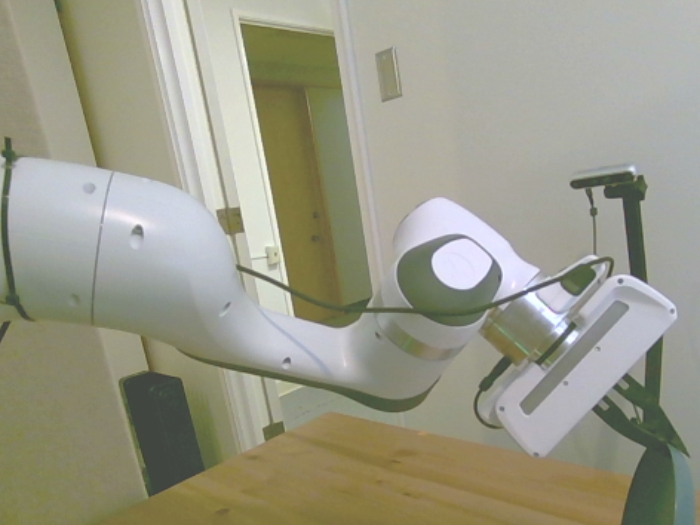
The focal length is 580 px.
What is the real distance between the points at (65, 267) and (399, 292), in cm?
23.3
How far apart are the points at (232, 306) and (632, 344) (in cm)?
35.6
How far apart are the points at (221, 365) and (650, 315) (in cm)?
38.6
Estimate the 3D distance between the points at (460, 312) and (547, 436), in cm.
17.4
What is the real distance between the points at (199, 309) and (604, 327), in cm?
35.8
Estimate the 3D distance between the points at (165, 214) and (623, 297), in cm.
39.3
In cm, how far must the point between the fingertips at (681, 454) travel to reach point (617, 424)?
6.8
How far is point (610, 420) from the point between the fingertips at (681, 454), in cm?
7.6
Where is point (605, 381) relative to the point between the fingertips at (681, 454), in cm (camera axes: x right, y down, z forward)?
-7.5, -7.0, -0.9
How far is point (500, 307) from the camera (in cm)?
53.7
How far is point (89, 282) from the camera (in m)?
0.372
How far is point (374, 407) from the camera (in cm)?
56.0
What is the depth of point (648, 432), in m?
0.552
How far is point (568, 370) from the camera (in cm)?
55.7
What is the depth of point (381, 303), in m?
0.496
